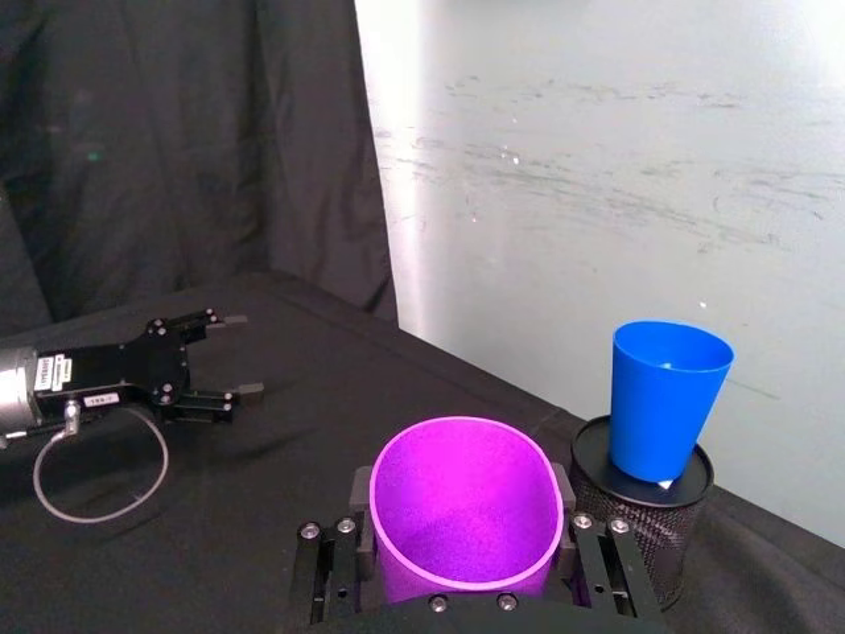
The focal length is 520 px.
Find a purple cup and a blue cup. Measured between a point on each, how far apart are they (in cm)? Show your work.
Purple cup: at (465, 494), depth ~ 17.2 cm
Blue cup: at (650, 396), depth ~ 27.8 cm
Offset in the image plane ~ 11.0 cm
Depth offset = 27.8 - 17.2 = 10.6 cm
Straight-line distance = sqrt(offset in the image plane**2 + depth offset**2) = sqrt(11.0**2 + 10.6**2) = 15.3 cm
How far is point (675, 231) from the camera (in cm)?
65.8
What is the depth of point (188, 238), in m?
0.817
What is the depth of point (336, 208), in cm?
92.7
